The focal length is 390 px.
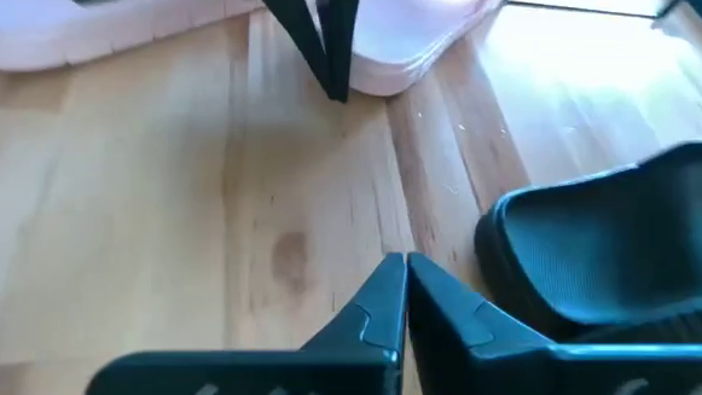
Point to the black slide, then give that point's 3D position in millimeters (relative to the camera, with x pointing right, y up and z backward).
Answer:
[632,249], at (166, -31, -221)

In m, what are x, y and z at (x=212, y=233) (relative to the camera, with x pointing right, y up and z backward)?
(-0.066, -0.017, -0.191)

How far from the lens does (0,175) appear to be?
0.187 metres

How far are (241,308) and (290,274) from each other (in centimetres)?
2.7

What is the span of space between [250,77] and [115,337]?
0.161 m

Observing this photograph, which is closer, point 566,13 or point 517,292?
point 517,292

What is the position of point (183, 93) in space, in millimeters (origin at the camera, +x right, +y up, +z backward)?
(-97, 60, -232)

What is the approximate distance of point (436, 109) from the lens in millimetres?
265

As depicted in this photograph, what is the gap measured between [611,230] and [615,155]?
81 mm

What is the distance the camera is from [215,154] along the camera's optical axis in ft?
0.704

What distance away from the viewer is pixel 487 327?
0.062m

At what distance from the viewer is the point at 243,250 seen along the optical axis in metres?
0.189

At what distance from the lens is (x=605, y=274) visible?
20.8cm

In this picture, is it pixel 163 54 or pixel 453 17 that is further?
pixel 453 17

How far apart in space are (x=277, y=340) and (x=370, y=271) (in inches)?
2.15

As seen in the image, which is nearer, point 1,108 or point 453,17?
point 1,108

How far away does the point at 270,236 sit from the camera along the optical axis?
0.196m

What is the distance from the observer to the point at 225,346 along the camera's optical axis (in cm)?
16.6
